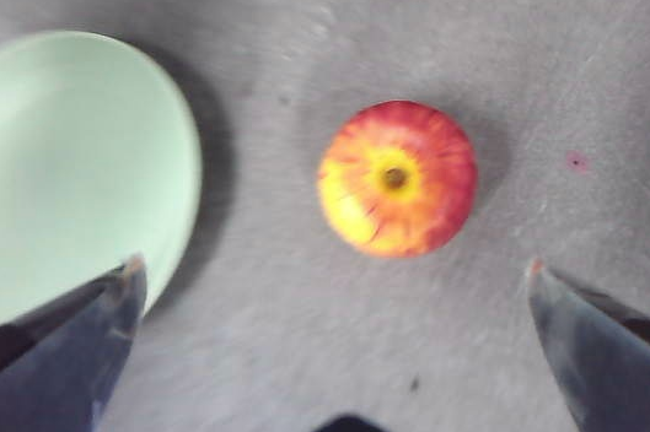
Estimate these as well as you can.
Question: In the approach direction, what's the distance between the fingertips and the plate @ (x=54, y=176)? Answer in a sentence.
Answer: To be level with the plate @ (x=54, y=176), the gripper must still advance 19 cm.

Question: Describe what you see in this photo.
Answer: A red and yellow apple sits on a grey surface, seen from above. To its left is a pale green plate, partly cut off by the edge of the photo. Two dark gripper fingers reach in from the lower left and lower right.

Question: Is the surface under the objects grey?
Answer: Yes, it is grey.

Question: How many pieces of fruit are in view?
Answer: One.

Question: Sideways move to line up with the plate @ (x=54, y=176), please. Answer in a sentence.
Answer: Seen from the wrist camera, the plate @ (x=54, y=176) is offset from the fingertips by 17 cm to the left.

